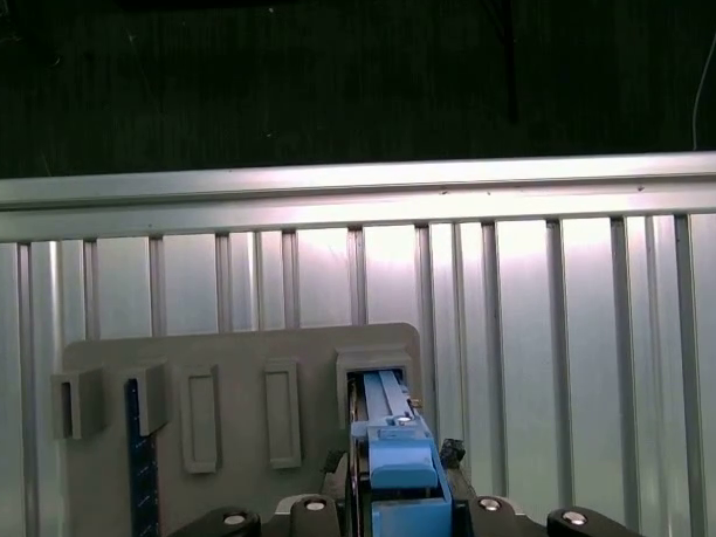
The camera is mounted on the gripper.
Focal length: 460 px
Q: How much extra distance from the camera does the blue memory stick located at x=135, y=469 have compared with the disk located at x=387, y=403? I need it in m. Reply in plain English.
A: Just about 0.067 m.
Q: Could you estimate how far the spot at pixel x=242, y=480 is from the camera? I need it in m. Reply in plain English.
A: About 0.264 m.
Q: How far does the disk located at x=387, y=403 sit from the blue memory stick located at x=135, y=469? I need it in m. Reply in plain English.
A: About 0.155 m apart.
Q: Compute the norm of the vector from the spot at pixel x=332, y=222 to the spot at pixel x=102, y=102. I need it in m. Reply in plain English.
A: 1.055 m or so.
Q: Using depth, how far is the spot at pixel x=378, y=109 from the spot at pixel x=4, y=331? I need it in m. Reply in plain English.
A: My estimate is 0.940 m.
